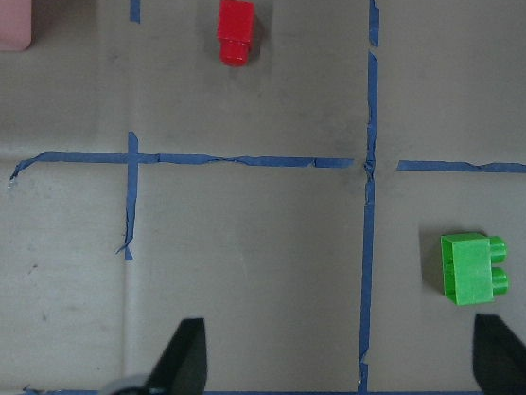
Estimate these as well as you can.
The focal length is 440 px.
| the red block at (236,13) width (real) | 1.3 inches |
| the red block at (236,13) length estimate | 2.3 inches |
